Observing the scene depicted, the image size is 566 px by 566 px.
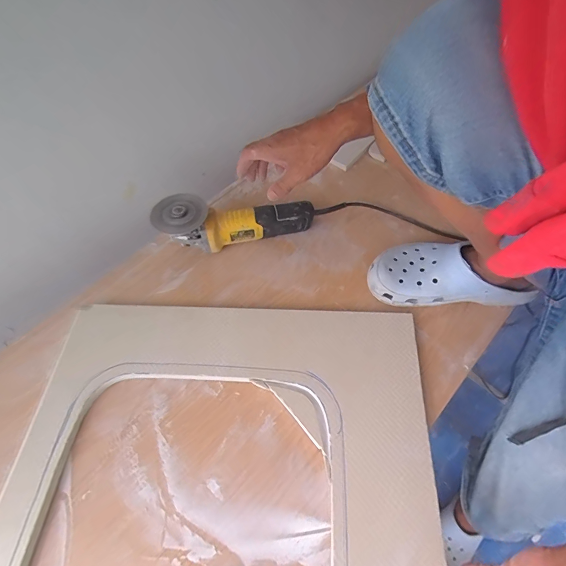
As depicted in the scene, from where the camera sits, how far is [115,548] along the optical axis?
45.2cm

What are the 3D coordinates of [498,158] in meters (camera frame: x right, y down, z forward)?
(0.176, -0.102, 0.284)

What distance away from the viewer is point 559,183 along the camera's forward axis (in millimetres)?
164

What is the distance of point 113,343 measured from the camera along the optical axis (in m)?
0.576

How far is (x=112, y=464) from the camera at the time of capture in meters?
0.506

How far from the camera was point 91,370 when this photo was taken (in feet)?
1.824

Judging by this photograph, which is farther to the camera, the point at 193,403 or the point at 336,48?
the point at 336,48

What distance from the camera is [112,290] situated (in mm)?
674

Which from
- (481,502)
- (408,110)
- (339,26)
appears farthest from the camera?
(339,26)

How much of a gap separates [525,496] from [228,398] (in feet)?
1.490

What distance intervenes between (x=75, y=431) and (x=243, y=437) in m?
0.257

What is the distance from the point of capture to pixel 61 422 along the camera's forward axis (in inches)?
20.94

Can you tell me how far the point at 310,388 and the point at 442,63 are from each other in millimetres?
431

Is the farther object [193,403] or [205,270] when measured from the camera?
[205,270]

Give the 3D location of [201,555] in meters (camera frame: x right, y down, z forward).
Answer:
(-0.104, 0.348, 0.444)

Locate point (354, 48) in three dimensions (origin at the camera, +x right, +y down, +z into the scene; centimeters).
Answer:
(20.6, -68.1, 100.9)

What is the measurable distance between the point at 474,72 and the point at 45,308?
91.8 cm

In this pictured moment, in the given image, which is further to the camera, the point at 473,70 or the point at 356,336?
the point at 356,336

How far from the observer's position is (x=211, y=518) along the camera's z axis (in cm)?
46.6

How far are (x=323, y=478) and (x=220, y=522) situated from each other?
5.85 inches

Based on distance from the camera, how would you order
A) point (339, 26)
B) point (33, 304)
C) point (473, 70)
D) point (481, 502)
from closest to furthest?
1. point (473, 70)
2. point (481, 502)
3. point (33, 304)
4. point (339, 26)

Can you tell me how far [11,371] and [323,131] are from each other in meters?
0.627

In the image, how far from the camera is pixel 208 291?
2.133 feet
